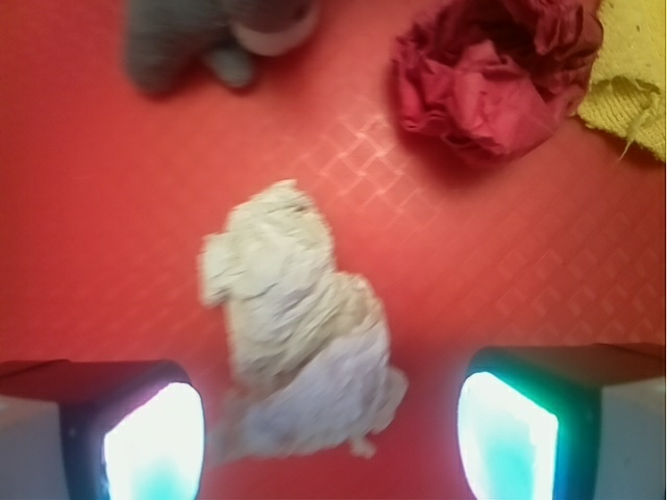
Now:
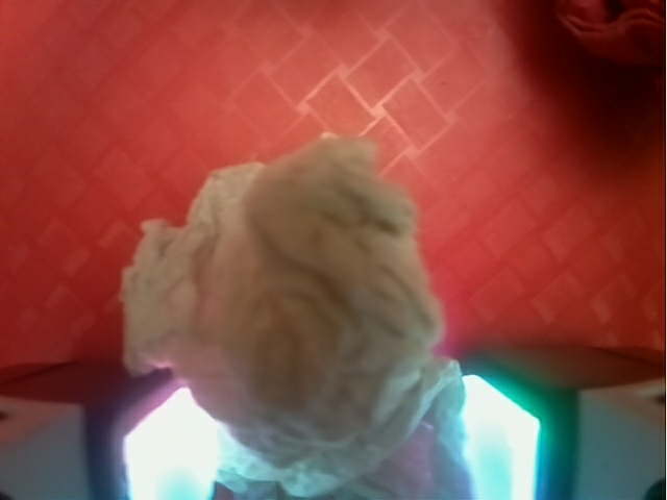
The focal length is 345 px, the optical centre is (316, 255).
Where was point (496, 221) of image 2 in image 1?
[389, 225]
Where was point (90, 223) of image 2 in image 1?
[177, 239]
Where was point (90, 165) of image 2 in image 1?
[178, 209]
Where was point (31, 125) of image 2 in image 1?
[146, 189]
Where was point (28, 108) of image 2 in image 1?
[144, 181]
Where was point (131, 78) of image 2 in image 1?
[199, 165]
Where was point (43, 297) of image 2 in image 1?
[150, 280]
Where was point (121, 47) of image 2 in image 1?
[193, 150]
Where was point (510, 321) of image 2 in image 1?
[405, 281]
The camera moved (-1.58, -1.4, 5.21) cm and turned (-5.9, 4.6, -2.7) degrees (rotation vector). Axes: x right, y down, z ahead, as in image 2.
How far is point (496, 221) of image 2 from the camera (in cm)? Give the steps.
Match in image 1: (389, 225)
Lens distortion: small
Without the rotation = (389, 225) rotated by (5.9, -4.6, 2.7) degrees = (363, 192)
Shift in x = 363 − 496 = -133 px
Pixels from centre = 363 − 316 = 47 px
Depth = (focal length × move right − pixels from centre × move ahead) / shift = (345 × (-1.58) − 47 × 5.21) / (-133) = (-545.1 − 244.87) / (-133) = -789.97 / (-133) = 5.9 cm
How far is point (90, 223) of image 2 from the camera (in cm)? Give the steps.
Match in image 1: (177, 239)
Lens distortion: too large to triangulate
Depth ≈ 6.0 cm
